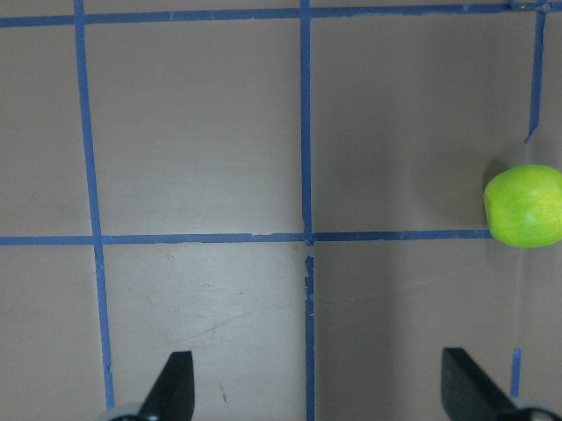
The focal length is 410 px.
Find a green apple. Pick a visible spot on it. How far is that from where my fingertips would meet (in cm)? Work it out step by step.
Where the fingertips would meet: at (314, 357), depth ≈ 16.0 cm
Green apple: at (522, 196), depth ≈ 38.8 cm
Forward = object depth - fingertip depth = 38.8 - 16.0 = 22.8 cm
Right of the fingertips ≈ 21.5 cm
Down from the fingertips ≈ -7.2 cm
Distance = √(forward² + right² + down²) = √(22.8² + 21.5² + (-7.2)²) = 32.2 cm
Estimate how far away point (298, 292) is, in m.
0.47
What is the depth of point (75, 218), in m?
0.46
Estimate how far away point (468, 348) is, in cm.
46.8
